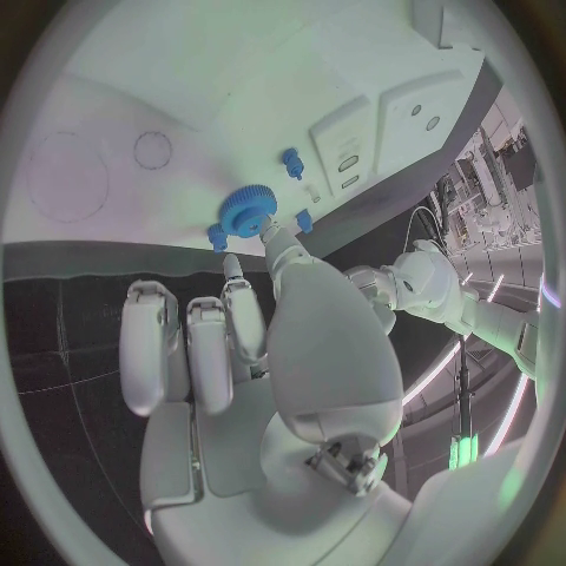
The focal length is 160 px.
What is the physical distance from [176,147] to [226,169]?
41mm

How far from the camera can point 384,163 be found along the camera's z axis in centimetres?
15.4

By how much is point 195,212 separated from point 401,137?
22.3cm

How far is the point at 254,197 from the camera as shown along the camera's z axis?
0.435 feet

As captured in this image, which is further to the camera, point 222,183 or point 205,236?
point 205,236

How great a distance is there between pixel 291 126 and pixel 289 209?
0.107 m

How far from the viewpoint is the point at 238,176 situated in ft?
0.382

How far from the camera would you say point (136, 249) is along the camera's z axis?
125 mm

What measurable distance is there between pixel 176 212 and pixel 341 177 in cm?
17.2

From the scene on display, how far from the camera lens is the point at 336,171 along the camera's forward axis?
146mm

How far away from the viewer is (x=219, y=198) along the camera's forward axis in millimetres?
130

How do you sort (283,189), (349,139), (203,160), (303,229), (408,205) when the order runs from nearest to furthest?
(203,160), (349,139), (283,189), (303,229), (408,205)

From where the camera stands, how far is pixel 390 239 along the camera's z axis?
580 millimetres

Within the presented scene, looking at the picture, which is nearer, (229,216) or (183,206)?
(183,206)

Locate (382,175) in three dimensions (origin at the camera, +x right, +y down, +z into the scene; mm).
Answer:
(159, -130, 189)

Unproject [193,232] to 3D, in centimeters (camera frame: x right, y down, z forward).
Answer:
(-9.0, -4.3, 15.5)

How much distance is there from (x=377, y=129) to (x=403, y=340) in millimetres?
1274

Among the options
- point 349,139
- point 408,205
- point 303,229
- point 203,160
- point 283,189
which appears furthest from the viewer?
point 408,205

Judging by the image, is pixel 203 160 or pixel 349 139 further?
pixel 349 139

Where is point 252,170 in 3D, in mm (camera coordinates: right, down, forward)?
(-20, -73, 117)

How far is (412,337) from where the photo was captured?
923mm

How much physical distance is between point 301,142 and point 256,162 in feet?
0.125

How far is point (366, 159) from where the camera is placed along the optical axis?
140 mm
